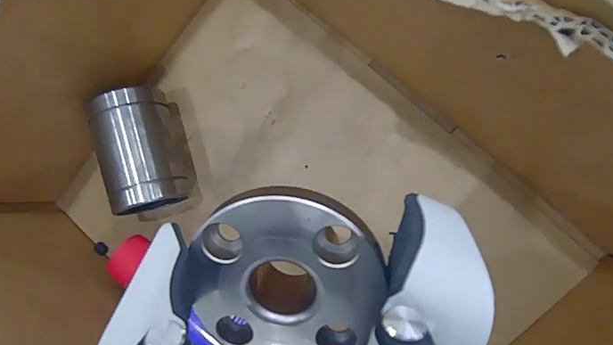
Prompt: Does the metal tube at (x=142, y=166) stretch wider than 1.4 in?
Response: yes

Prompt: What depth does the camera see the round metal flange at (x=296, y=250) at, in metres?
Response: about 0.114 m

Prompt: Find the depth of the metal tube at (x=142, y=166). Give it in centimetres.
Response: about 25.1 cm

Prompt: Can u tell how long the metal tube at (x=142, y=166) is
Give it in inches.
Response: about 2.9 in

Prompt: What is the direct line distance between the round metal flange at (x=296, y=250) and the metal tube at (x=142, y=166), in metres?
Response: about 0.165 m

